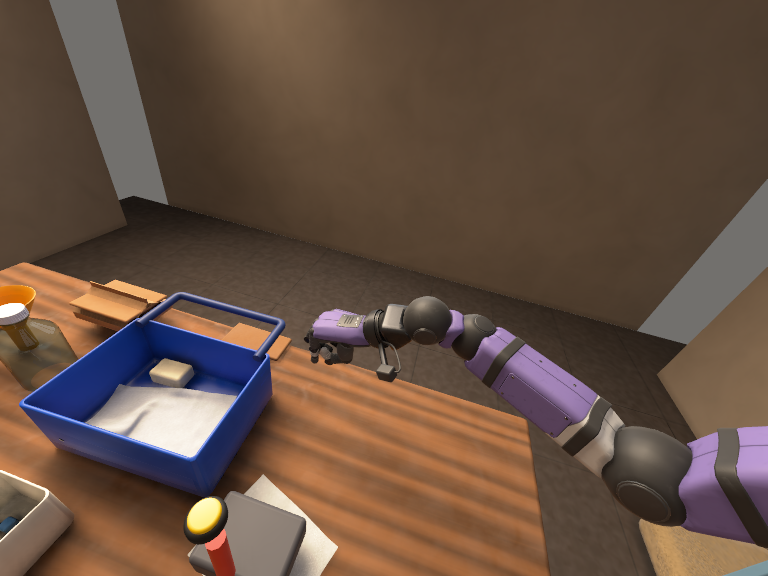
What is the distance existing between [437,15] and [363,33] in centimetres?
46.0

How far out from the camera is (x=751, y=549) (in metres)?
1.184

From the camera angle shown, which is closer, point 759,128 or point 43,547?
point 43,547

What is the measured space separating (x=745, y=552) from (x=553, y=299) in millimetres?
1663

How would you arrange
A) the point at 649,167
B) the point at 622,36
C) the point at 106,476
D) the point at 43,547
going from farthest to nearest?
the point at 649,167 > the point at 622,36 > the point at 106,476 > the point at 43,547

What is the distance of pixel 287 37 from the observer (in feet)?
6.699

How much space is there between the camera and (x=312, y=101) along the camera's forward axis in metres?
2.213

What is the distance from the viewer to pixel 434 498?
1.881 ft

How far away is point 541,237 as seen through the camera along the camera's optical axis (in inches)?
91.36

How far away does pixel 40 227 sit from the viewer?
6.751 feet

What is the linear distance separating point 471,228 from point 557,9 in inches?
51.44

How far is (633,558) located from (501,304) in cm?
161.4

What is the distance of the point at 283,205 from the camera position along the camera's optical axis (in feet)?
8.938

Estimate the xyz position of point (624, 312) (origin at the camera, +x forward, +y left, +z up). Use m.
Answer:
(2.471, -1.930, -0.197)

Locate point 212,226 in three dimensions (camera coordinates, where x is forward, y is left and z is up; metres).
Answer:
(2.835, 1.579, 0.566)

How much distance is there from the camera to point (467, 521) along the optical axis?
0.551 metres

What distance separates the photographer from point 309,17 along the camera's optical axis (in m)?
1.955

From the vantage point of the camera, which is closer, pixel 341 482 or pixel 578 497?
pixel 341 482

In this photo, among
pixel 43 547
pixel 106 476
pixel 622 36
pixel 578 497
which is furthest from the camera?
pixel 622 36

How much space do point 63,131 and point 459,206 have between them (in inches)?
108.17

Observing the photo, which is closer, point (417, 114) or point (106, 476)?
point (106, 476)

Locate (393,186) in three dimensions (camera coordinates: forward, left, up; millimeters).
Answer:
(2393, -74, 789)

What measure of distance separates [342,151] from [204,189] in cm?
143.4
